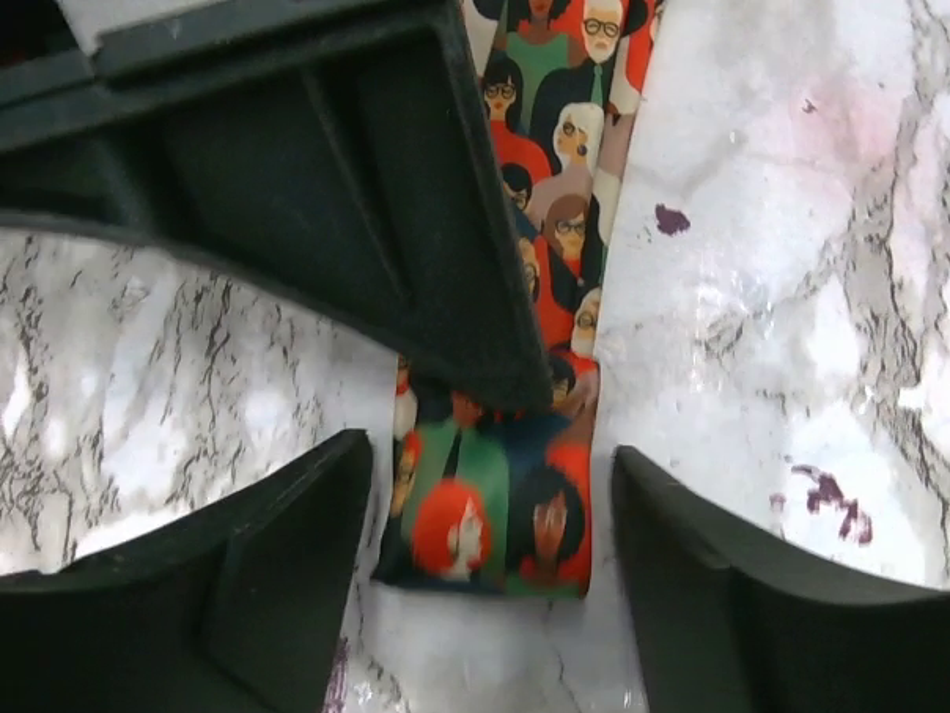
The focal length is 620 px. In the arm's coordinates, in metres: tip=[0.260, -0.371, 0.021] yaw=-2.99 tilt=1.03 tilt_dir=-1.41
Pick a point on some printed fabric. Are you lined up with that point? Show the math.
Printed fabric: at (491, 495)
Going straight down, the gripper lands at: (481, 462)
Offset right in the image: about 0.004 m
Offset up in the image: about -0.007 m
Image right, in the arm's axes = (cos(yaw), sin(yaw)) = (cos(-2.99), sin(-2.99)) = (-0.989, -0.151)
Image up, in the arm's axes = (-sin(yaw), cos(yaw)) = (0.151, -0.989)
Move = offset right * image right + offset up * image up = 0.004 * (-0.989, -0.151) + (-0.007) * (0.151, -0.989) = (-0.005, 0.006) m
Goal = tip + move = (0.260, -0.371) + (-0.005, 0.006) = (0.255, -0.365) m
Distance to move = sqrt((-0.005)^2 + 0.006^2) = 0.008 m
Lined up (within 0.02 m)? 0.008 < 0.02, so yes
